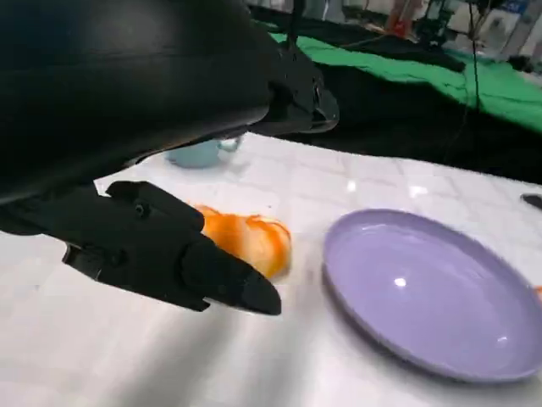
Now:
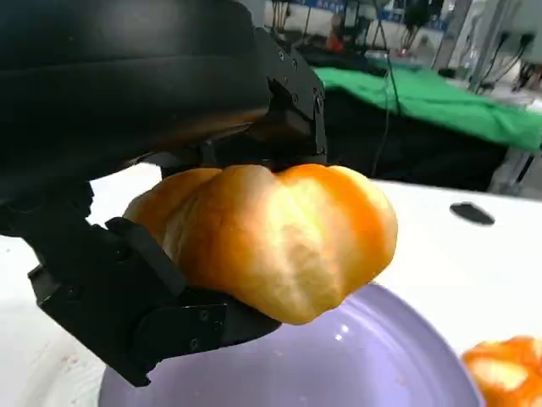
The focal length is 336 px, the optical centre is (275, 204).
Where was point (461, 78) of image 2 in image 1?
[537, 74]
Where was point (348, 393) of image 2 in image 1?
[451, 298]
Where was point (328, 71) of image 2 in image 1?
[409, 65]
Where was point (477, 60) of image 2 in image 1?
out of view
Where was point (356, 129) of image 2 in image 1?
[435, 120]
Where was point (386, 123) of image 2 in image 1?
[463, 118]
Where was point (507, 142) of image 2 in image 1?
out of view
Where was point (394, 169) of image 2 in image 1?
[464, 159]
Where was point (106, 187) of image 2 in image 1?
[252, 153]
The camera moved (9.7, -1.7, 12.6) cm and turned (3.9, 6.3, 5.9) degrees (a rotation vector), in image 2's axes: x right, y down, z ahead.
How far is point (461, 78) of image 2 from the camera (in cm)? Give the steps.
Match in image 1: (537, 74)
Lens distortion: small
Corrected for the turn = (537, 74) rotated by (-3.9, -6.3, -5.9) degrees = (465, 86)
Shift in y = 86 - 78 = 8 px, too small to triangulate
Depth by eye ≈ 131.3 cm
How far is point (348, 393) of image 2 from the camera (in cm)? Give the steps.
Match in image 1: (451, 298)
Lens distortion: small
Corrected for the turn = (451, 298) rotated by (-3.9, -6.3, -5.9) degrees = (419, 301)
Shift in y = 301 - 393 = -92 px
Pixels from centre = 301 - 204 = 97 px
Depth = (focal length · move down - pixels from centre · move ahead) / shift = (336 · (-1.7) - 97 · 12.6) / (-92) = (-571.2 - 1222.2) / (-92) = -1793.4 / (-92) = 19.5 cm
